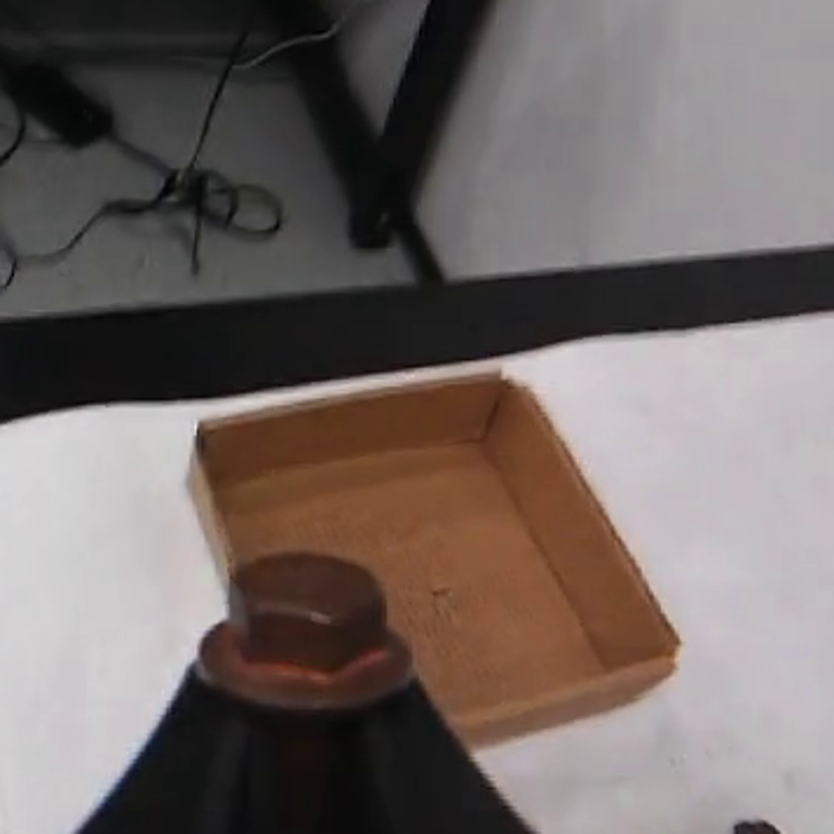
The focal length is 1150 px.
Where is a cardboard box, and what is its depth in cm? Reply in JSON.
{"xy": [443, 486], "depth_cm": 54.1}
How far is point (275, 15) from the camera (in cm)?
203.5
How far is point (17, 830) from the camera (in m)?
0.413
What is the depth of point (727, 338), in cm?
63.8
